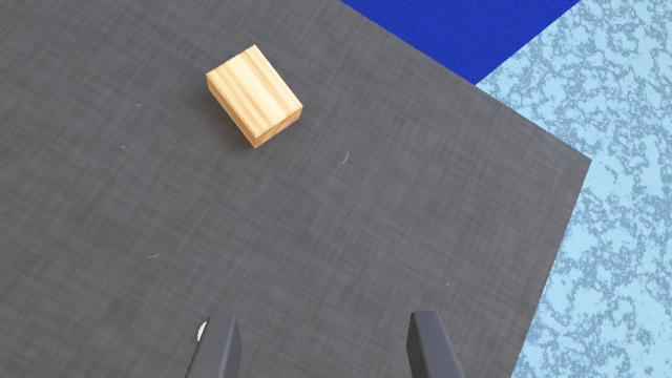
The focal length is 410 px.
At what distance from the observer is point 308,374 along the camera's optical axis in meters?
0.233

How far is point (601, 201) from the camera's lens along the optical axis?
138.2 centimetres

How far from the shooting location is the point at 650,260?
1.378 metres

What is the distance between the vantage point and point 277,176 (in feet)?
0.820

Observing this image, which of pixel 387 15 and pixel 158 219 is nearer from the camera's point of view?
pixel 158 219

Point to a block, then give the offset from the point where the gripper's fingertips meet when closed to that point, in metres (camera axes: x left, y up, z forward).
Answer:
[254,96], offset (0.042, 0.096, 0.105)

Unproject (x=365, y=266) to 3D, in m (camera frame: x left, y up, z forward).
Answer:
(-0.018, -0.047, 0.251)

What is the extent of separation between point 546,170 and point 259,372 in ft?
0.751

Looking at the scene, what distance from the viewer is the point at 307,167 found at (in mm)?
255

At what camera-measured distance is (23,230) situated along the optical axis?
0.713 ft

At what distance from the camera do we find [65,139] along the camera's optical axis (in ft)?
0.753

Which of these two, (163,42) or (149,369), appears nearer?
(149,369)

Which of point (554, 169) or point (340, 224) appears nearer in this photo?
point (340, 224)

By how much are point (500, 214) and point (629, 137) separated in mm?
1512

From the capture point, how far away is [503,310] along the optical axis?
0.263 meters

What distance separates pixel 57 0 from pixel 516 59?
1451 millimetres

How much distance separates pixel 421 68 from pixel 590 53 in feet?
5.038

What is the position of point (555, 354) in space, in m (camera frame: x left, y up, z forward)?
(-0.663, -0.499, 1.248)
